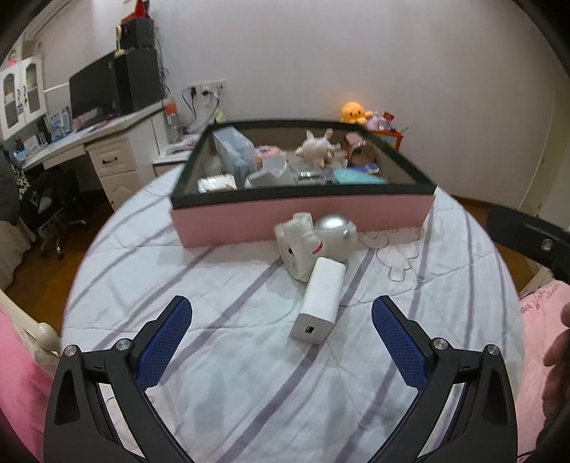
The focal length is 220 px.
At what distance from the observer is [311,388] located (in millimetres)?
116

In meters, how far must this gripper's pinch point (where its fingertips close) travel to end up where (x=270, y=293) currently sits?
0.04

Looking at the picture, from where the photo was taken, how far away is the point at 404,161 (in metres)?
0.25

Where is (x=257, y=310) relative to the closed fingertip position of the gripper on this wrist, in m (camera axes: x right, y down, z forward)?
(-0.017, 0.023, 0.029)

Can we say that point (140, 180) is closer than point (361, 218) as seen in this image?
No

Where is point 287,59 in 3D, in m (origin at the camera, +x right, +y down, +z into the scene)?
(0.045, -1.004, 0.963)

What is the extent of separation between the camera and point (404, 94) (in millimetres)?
1042

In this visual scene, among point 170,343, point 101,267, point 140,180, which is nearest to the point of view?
point 170,343

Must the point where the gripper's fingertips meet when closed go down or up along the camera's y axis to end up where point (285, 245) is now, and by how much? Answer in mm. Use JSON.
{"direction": "up", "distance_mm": 26}

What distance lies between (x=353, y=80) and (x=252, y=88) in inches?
24.05

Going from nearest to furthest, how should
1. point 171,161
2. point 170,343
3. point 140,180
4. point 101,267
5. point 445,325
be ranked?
point 170,343, point 445,325, point 101,267, point 140,180, point 171,161

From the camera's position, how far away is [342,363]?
5.05 inches

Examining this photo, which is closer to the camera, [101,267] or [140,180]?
[101,267]

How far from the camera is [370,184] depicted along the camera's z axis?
189 mm

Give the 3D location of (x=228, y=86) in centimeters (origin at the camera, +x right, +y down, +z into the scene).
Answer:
(-30.4, -88.8, 107.1)

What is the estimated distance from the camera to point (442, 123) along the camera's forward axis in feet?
3.70

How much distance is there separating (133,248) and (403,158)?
352 millimetres

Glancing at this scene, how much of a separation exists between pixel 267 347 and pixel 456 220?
30.3cm

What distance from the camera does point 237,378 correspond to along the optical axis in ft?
0.39

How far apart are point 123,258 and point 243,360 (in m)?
0.16

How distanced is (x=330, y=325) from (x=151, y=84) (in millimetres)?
1411

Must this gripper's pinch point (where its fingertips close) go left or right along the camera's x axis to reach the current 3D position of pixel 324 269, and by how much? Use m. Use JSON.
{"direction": "right", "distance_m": 0.031}

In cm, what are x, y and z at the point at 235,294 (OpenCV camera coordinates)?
(-3.5, 4.8, 16.9)

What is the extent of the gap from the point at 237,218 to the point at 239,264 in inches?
1.61

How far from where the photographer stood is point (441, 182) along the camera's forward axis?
146.9 centimetres

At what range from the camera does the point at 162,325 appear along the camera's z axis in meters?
0.08
